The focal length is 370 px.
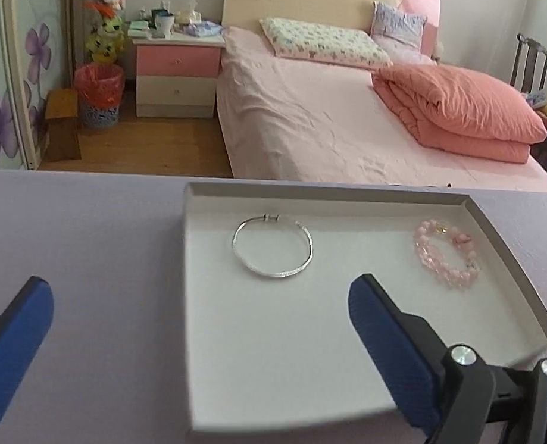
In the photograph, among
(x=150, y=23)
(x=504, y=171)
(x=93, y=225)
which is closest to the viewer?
(x=93, y=225)

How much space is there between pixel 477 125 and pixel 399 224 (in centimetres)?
109.9

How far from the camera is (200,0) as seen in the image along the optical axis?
1.794 m

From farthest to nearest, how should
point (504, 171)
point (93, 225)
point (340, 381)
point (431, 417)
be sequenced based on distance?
1. point (504, 171)
2. point (93, 225)
3. point (340, 381)
4. point (431, 417)

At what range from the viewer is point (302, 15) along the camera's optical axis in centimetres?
193.0

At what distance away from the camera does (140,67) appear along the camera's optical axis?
1660 mm

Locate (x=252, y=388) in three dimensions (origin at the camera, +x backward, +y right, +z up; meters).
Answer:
(-0.221, -0.010, -0.109)

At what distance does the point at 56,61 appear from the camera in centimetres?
152.2

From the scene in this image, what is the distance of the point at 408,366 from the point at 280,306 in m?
0.196

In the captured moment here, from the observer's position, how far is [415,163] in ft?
3.819

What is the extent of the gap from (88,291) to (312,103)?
1228 mm

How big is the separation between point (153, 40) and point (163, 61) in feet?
0.404

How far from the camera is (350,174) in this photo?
1014mm

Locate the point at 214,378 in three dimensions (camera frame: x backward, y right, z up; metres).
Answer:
(-0.220, -0.034, -0.102)

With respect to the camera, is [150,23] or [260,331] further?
[150,23]

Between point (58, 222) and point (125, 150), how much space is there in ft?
4.796

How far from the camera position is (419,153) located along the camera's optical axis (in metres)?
1.225

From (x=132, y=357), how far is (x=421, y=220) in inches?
12.37

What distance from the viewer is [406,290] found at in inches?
12.34

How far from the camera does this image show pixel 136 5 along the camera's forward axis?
1.706m

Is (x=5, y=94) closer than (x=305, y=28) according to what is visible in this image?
Yes

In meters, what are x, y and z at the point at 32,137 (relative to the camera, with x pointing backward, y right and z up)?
(-1.262, -1.002, 0.343)

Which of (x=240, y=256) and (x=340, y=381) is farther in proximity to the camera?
(x=240, y=256)
